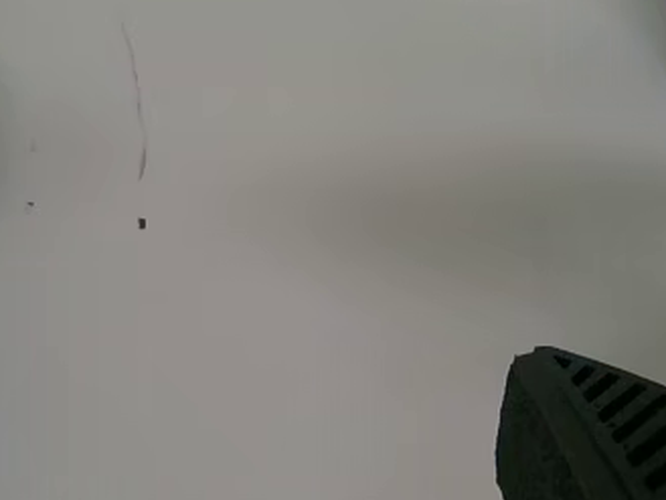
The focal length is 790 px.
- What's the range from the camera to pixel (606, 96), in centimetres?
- 52.8 centimetres.
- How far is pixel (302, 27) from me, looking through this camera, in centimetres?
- 48.5 centimetres.
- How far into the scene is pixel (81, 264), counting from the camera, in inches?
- 15.6 inches.
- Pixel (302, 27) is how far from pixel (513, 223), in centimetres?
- 17.2 centimetres.
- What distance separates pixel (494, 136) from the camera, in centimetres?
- 49.3 centimetres.
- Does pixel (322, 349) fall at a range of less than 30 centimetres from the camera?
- No.
